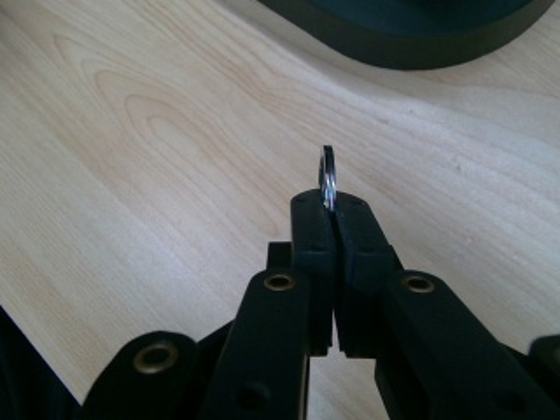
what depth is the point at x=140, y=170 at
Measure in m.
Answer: It's roughly 0.217m from the lens.
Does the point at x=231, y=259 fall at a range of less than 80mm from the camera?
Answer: No.
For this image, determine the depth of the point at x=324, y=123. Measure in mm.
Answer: The depth is 195mm.
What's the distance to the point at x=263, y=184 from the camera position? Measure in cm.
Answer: I'd say 19.8cm.
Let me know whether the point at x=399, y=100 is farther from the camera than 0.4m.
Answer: No.
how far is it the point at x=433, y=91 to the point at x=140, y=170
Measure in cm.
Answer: I get 16.1cm.
